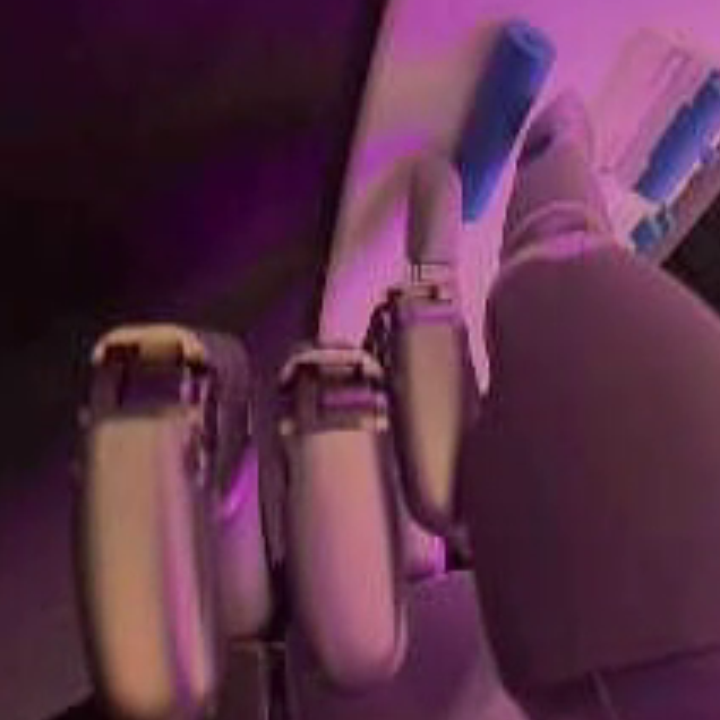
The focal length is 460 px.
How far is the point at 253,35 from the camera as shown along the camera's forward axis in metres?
0.08

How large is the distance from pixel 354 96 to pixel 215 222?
40 millimetres

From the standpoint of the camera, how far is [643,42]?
130 mm

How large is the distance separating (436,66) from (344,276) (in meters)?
0.06

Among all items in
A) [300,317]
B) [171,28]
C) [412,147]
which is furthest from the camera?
[300,317]

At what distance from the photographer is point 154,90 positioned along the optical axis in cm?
7.7

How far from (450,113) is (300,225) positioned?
47mm

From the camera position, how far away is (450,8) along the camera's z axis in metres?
0.09

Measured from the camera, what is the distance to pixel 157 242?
0.337ft

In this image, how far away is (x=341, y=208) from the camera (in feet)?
0.41

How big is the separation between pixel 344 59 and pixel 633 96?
0.392 feet

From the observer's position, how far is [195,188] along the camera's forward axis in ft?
0.32

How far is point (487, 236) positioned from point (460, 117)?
0.07 m

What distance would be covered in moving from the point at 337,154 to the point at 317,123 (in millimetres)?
12

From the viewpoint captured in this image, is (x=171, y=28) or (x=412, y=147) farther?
(x=412, y=147)

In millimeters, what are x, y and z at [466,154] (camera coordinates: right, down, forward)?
(30, -49, 128)

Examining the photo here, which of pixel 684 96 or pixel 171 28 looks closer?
pixel 171 28

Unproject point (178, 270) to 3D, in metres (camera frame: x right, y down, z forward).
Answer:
(-0.045, -0.016, 0.112)

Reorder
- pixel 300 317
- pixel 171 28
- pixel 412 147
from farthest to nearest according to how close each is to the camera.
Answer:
pixel 300 317, pixel 412 147, pixel 171 28

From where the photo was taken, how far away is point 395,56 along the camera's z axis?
0.09 metres

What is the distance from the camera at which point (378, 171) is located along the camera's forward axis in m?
0.12

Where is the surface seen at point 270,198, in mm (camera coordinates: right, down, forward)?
(-23, -31, 112)
